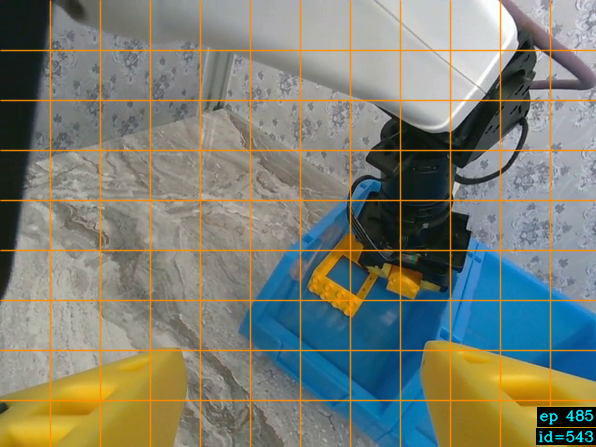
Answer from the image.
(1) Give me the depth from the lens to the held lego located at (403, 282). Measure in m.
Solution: approximately 0.356 metres
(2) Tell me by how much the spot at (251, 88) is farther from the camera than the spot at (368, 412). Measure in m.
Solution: approximately 0.390 metres
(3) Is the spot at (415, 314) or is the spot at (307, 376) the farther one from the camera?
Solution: the spot at (415, 314)
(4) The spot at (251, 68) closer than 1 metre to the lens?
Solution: yes
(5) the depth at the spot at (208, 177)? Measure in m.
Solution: approximately 0.531 metres
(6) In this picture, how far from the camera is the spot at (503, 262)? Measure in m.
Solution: approximately 0.411 metres
